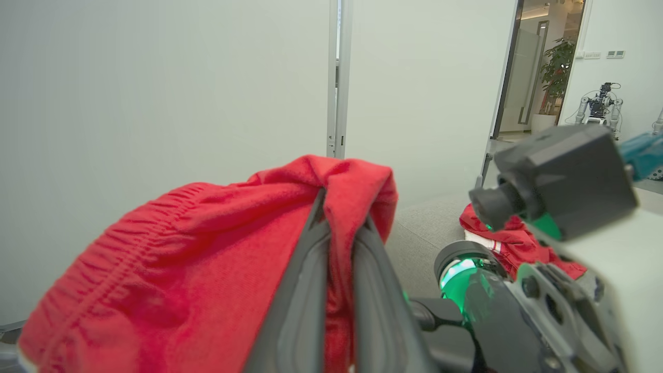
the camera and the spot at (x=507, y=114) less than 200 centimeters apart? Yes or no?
no
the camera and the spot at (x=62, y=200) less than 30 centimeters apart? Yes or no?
no
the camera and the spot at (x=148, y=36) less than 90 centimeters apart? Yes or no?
yes
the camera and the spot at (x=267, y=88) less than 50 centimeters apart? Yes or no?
no
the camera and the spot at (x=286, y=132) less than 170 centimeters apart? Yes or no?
yes
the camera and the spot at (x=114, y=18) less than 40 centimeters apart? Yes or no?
no
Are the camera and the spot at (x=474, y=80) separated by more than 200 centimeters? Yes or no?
no
